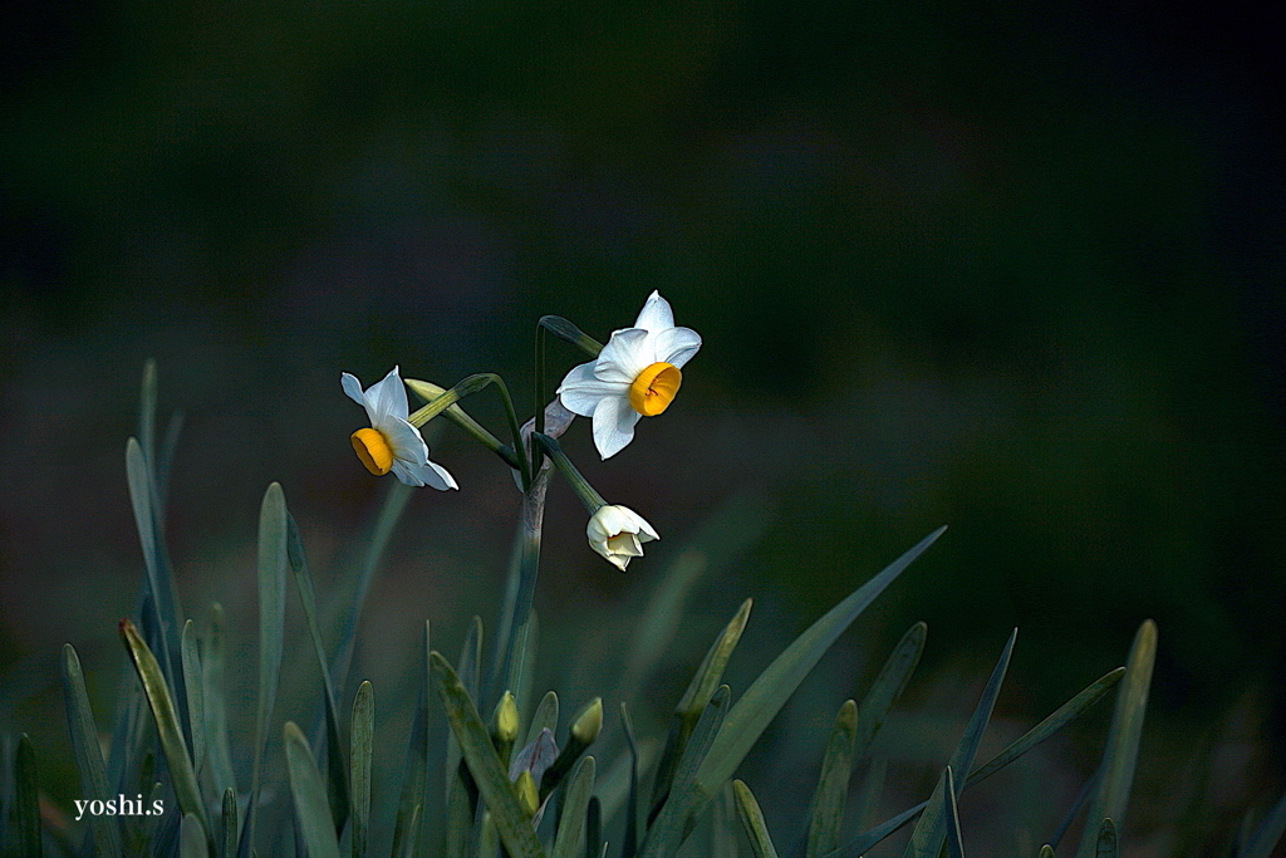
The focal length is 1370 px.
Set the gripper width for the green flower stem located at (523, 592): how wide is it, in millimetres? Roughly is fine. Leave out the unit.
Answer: 5
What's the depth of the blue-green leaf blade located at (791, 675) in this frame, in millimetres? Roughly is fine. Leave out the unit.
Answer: 300
